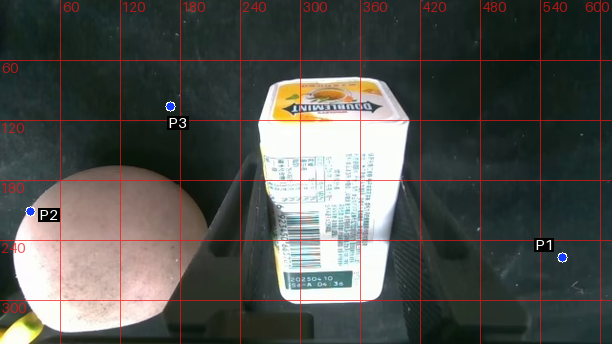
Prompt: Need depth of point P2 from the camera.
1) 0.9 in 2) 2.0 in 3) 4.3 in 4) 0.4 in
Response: 3)

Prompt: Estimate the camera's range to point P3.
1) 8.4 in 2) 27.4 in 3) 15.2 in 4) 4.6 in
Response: 4)

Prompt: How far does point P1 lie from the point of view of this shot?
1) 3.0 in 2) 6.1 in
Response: 2)

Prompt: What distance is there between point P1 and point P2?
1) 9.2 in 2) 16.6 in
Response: 1)

